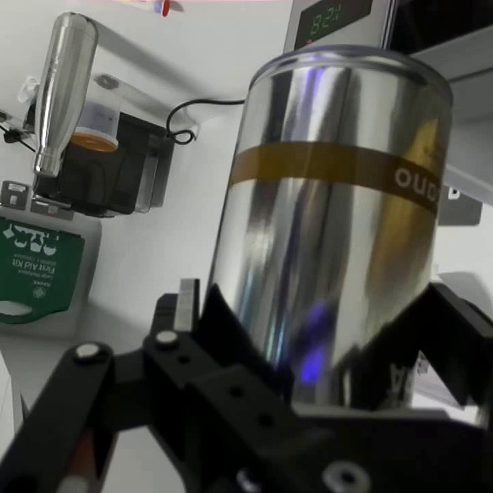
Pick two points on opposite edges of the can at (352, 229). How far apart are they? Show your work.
Physical span: about 6.5 cm
Endpoints: (224, 202), (433, 246)
Span in pixels = sqrt((433 - 224)^2 + (246 - 202)^2) = 214 px
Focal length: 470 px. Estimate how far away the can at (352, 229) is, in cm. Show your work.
Distance = focal length * physical span / span in pixels = 470 * 6.5 / 214 = 14.3 cm
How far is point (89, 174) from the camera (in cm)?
113.6
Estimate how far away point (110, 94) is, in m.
1.010
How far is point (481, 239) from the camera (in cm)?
47.8
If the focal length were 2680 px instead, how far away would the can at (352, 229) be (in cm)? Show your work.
Distance = focal length * physical span / span in pixels = 2680 * 6.5 / 214 = 81.4 cm
